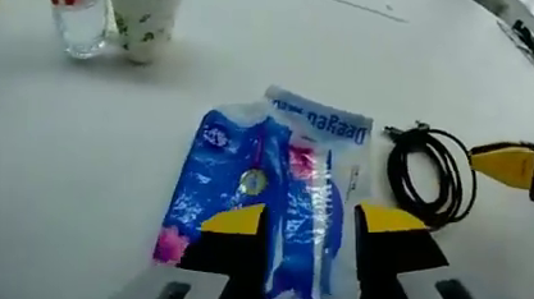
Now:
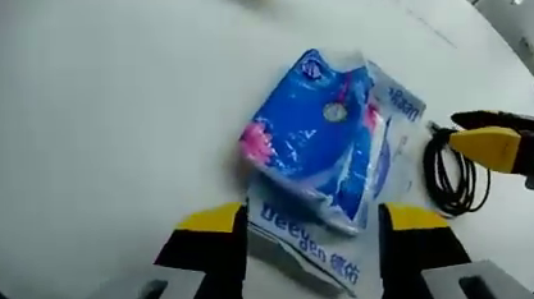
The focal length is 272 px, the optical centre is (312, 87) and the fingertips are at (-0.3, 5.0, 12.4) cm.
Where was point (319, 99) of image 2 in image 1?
[233, 170]
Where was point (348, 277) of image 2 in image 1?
out of view
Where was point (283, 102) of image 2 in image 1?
[193, 189]
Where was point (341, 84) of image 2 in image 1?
[255, 142]
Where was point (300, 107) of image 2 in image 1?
[214, 188]
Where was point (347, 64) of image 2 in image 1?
[255, 115]
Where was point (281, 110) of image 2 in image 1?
[193, 200]
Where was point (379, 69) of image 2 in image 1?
[303, 99]
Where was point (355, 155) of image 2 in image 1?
[288, 227]
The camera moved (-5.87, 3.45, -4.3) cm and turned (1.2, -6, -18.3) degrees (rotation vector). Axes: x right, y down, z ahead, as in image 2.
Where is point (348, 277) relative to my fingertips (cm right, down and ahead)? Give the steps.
Same point in image 1: out of view, so can't triangulate
Depth by eye ≈ 15.4 cm
Right of the camera ≈ 2.5 cm
Down from the camera ≈ 13.3 cm
Offset = (right, down, depth) − fingertips = (2.5, 13.3, 15.4) − (-0.3, 5.0, 12.4) = (2.8, 8.3, 3.0) cm
Is that point where the fingertips would close? no
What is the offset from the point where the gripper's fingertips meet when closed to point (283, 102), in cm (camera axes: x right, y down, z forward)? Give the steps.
Same point in image 1: (193, 189)
Lens distortion: too large to triangulate
Depth by eye ≈ 20.6 cm
Right of the camera = (x − centre x) × depth ÷ focal length = (283 − 312) × 20.6 ÷ 272 = -2.2 cm
Down from the camera = (y − centre y) × depth ÷ focal length = (102 − 87) × 20.6 ÷ 272 = 1.1 cm
Offset = (right, down, depth) − fingertips = (-2.2, 1.1, 20.6) − (-0.3, 5.0, 12.4) = (-1.9, -3.9, 8.2) cm
Is that point where the fingertips would close? no
